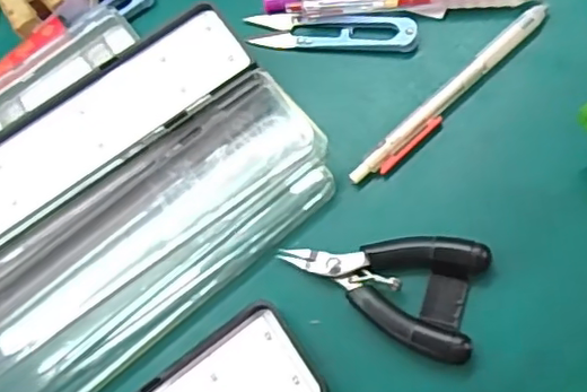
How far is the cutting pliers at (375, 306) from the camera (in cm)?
30.9
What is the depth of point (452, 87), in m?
0.345
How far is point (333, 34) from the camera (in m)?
0.381
